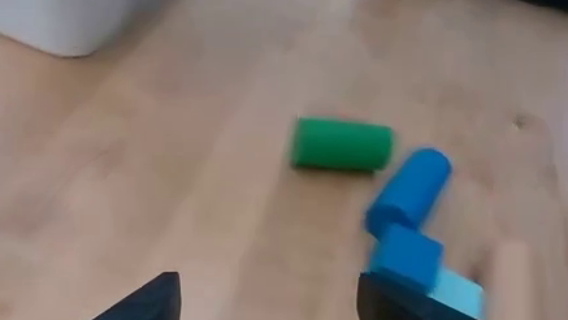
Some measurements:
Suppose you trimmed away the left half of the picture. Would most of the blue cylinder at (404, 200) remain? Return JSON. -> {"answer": "yes"}
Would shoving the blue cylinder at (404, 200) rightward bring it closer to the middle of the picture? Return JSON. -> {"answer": "no"}
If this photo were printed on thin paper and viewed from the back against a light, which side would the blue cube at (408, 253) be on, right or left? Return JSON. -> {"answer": "left"}
